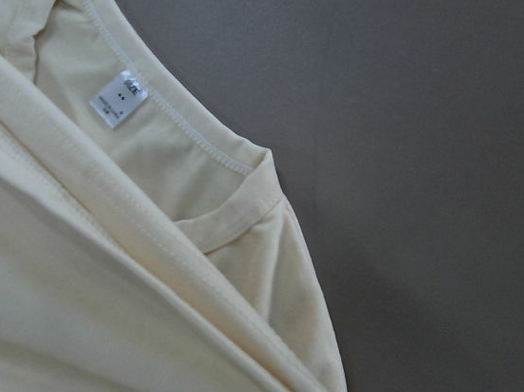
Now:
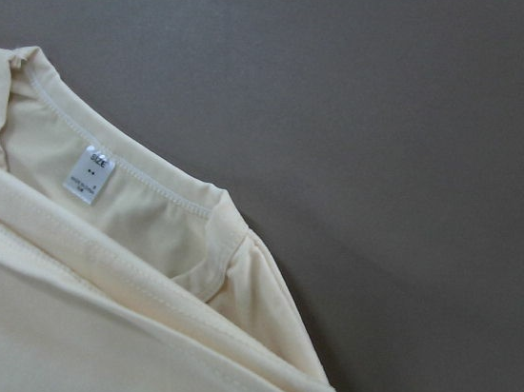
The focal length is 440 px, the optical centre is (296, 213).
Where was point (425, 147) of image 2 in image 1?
[514, 162]
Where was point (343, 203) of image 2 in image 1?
[419, 200]
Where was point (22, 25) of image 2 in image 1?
out of view
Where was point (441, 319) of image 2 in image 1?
[497, 337]
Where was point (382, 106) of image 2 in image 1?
[478, 111]
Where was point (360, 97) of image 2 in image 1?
[457, 98]
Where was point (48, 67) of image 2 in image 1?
out of view
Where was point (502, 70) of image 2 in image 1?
out of view
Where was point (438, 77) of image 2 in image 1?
out of view
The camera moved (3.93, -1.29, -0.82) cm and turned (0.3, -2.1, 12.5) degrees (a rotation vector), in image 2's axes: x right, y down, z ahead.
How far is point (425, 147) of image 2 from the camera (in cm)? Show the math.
Match in image 1: (514, 162)
Lens distortion: small
With the camera's turn undone = (514, 162) rotated by (-0.3, 2.1, -12.5) degrees = (518, 115)
Parallax in x = 518 - 425 = 93 px
Pixels from centre = 518 - 296 = 222 px
Depth = (focal length × move right - pixels from centre × move ahead) / parallax = (440 × 3.93 - 222 × (-0.82)) / 93 = (1729.2 - (-182.04)) / 93 = 1911.24 / 93 = 20.6 cm
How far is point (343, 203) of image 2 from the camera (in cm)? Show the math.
Match in image 1: (419, 200)
Lens distortion: small
With the camera's turn undone = (419, 200) rotated by (-0.3, 2.1, -12.5) degrees = (431, 174)
Parallax in x = 431 - 343 = 88 px
Pixels from centre = 431 - 296 = 135 px
Depth = (focal length × move right - pixels from centre × move ahead) / parallax = (440 × 3.93 - 135 × (-0.82)) / 88 = (1729.2 - (-110.7)) / 88 = 1839.9 / 88 = 20.9 cm
